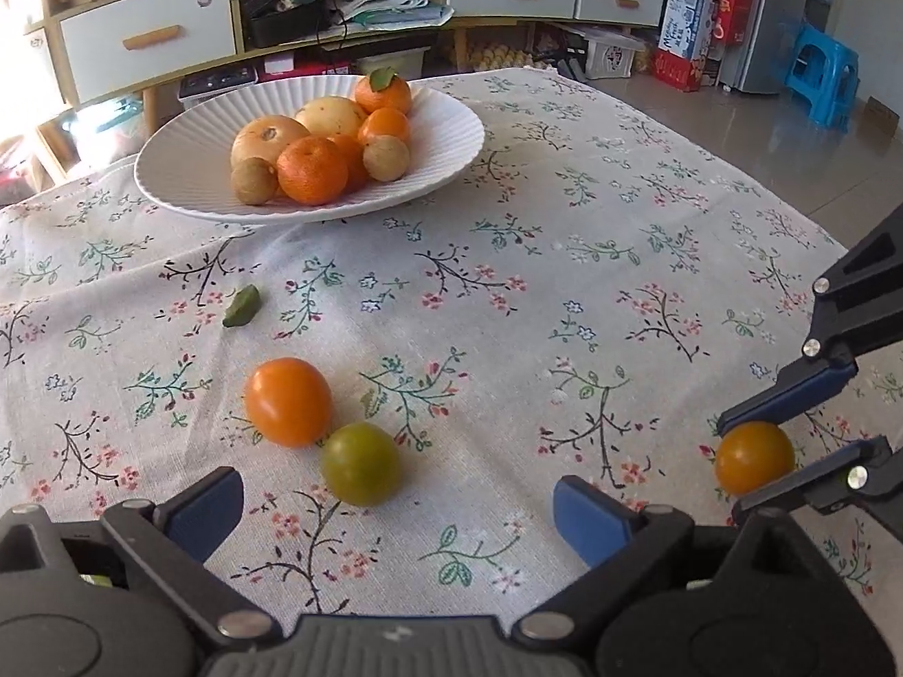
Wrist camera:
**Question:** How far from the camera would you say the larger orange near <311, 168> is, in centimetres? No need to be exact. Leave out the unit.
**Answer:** 24

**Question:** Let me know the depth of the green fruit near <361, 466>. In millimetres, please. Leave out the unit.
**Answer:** 167

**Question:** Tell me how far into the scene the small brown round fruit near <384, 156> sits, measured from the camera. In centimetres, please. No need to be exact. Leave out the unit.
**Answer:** 26

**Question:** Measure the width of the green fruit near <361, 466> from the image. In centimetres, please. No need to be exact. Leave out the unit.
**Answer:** 3

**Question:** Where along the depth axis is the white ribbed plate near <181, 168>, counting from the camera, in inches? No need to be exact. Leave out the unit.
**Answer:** 11

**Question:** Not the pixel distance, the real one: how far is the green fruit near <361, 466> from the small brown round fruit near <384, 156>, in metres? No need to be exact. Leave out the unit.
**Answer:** 0.17

